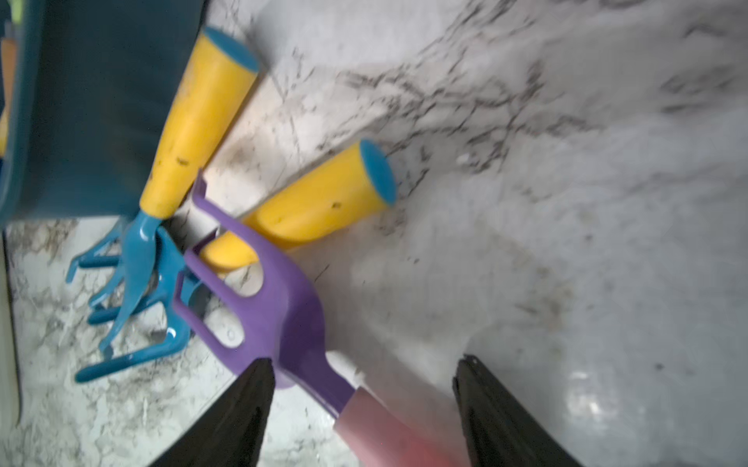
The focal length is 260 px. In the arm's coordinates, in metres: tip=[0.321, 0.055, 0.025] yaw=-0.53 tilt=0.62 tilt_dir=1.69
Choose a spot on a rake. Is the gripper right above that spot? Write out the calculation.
Rake: at (279, 308)
Spot straight below the gripper: (381, 355)
Gap right in the picture ~ -0.032 m
Gap up in the picture ~ 0.022 m
Picture right, in the arm's axes = (cos(yaw), sin(yaw)) = (cos(-0.53), sin(-0.53)) = (0.863, -0.506)
Picture up, in the arm's axes = (-sin(yaw), cos(yaw)) = (0.506, 0.863)
Move = gap right * picture right + gap up * picture up = -0.032 * (0.863, -0.506) + 0.022 * (0.506, 0.863) = (-0.016, 0.035) m
Goal = tip + move = (0.321, 0.055) + (-0.016, 0.035) = (0.305, 0.090) m
Length of the move = sqrt((-0.016)**2 + 0.035**2) = 0.038 m
Lined up (within 0.02 m)? 0.038 >= 0.02, so no
